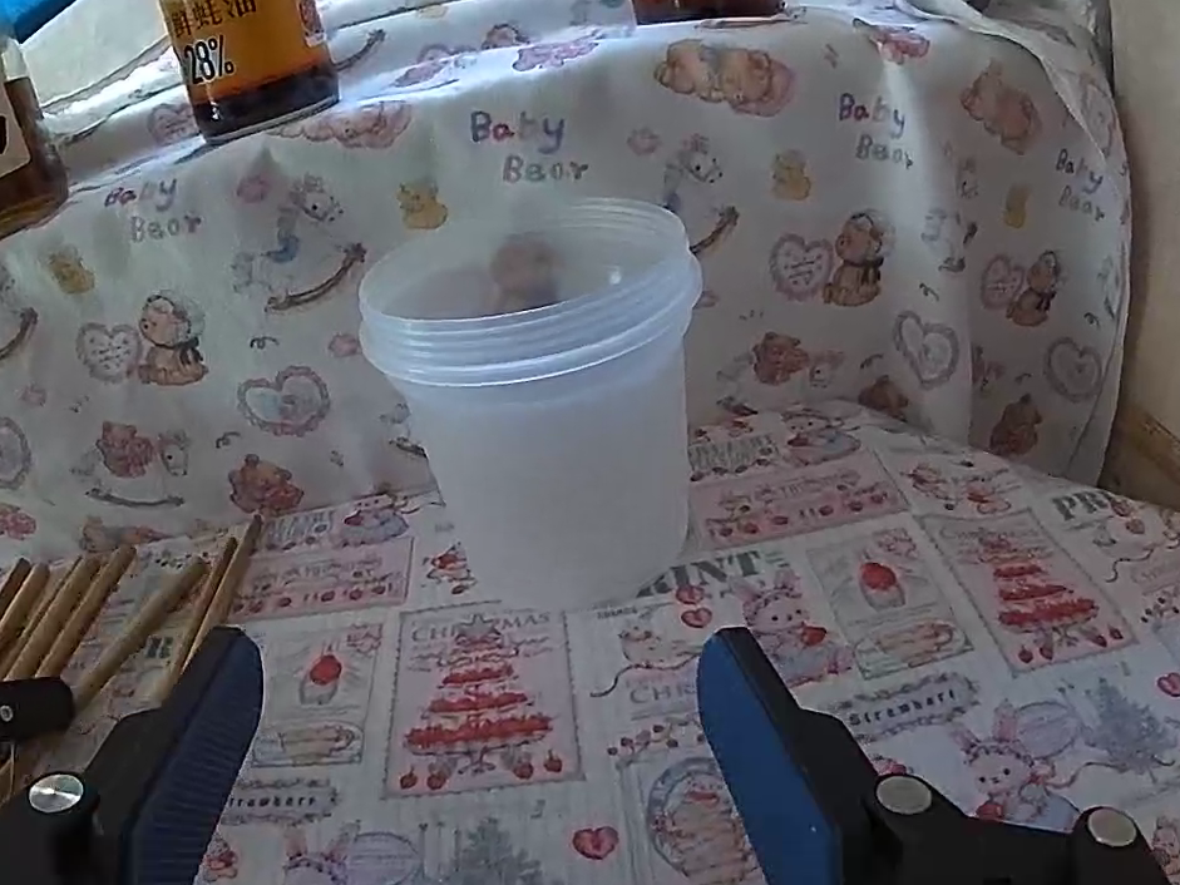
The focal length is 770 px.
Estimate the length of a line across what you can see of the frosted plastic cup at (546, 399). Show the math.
True size: about 12.7 cm
Endpoints: (516, 223), (583, 607)
Apparent size = sqrt((583 - 516)^2 + (607 - 223)^2) = 390 px
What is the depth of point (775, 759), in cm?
8.2
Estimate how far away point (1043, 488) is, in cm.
23.1
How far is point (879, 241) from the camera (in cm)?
26.2
